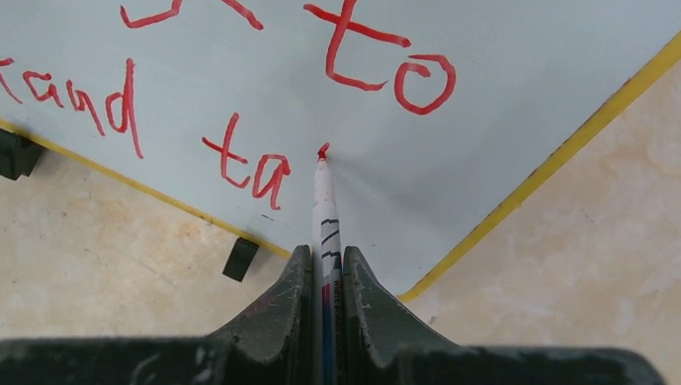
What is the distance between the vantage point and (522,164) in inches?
6.24

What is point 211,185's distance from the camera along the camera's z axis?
228mm

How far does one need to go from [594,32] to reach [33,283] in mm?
320

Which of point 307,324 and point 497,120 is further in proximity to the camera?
point 497,120

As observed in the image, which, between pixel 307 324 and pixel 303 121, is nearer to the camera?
pixel 307 324

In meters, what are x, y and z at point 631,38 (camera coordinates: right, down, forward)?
(0.082, -0.043, 0.119)

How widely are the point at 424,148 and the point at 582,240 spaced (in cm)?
18.7

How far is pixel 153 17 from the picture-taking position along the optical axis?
0.166 metres

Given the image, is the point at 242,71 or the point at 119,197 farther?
the point at 119,197

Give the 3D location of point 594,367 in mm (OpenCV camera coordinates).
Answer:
(20, 14, 33)

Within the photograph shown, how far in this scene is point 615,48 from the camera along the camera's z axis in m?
0.122

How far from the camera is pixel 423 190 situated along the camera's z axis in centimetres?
18.4

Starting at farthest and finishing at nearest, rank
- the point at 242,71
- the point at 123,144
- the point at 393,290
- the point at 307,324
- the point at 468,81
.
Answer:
1. the point at 393,290
2. the point at 123,144
3. the point at 242,71
4. the point at 468,81
5. the point at 307,324

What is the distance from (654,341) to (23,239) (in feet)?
1.393

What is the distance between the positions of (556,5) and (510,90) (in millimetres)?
29

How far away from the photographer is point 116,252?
0.270 m

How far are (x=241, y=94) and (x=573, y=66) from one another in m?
0.123

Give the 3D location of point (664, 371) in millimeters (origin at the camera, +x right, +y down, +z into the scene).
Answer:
(225, 125, 290)

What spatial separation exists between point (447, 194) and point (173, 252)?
7.13 inches

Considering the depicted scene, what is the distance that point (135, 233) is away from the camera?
27.2 cm

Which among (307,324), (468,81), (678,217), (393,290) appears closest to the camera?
(307,324)

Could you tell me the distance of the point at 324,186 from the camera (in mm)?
166

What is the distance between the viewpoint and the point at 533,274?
0.940 ft
